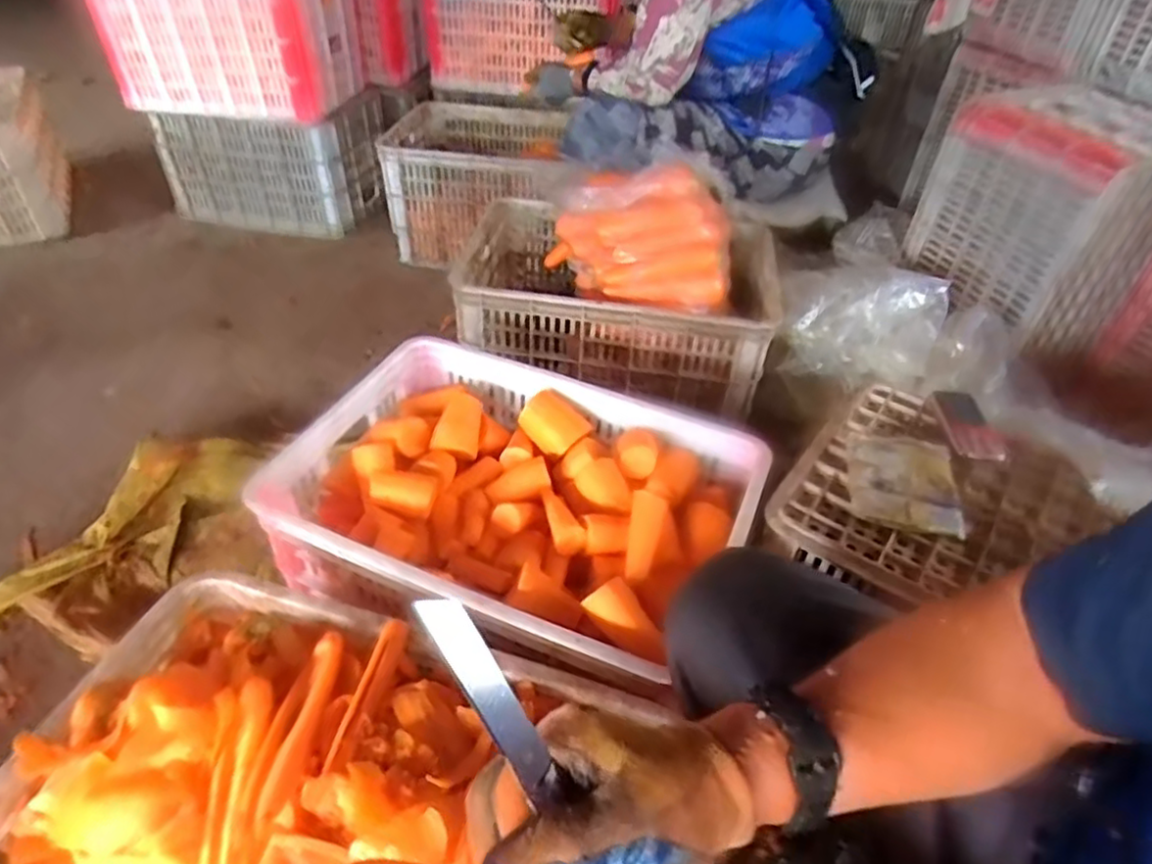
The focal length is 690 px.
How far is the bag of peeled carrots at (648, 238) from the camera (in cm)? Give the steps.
Edge pixels: (544, 258), (729, 258)
True span ≈ 28.7 cm
Apparent span = 729 - 544 = 185 px
Distance from the camera = focal length × true span / apparent span = 690 × 28.7 / 185 = 107.0 cm
